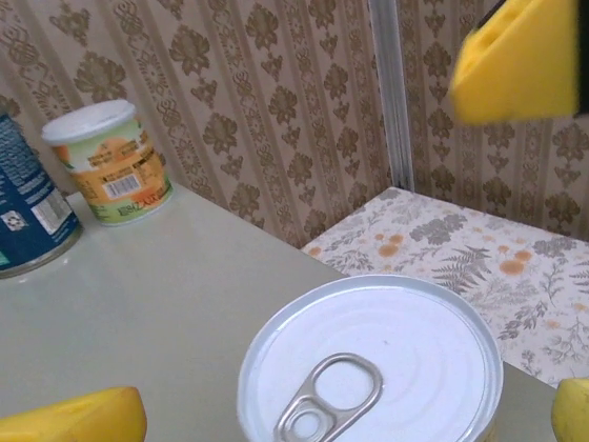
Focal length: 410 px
Q: If the robot picked up the pale lid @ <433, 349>, which way would it have to carry it in the image to reach the yellow can @ <101, 142>, down or up?
A: Up
Q: i need to know: does the pale lid go farther from the camera or closer to the camera when it's moved to the blue can @ <40, 226>?
A: Farther
Q: To reach where the pale lid sits, must the yellow can @ <101, 142> move closer to the camera or farther from the camera?
A: Closer
Q: To place the yellow can @ <101, 142> at the pale lid, which direction across the image would it travel, left or right?
A: Right
Q: The pale lid: which way does the blue can @ <40, 226> have to move to get there, right or left?
A: Right
Q: Ignoring horizontal offset, is the yellow can @ <101, 142> down or up from the blue can @ <40, 226> in the frame?
A: Up
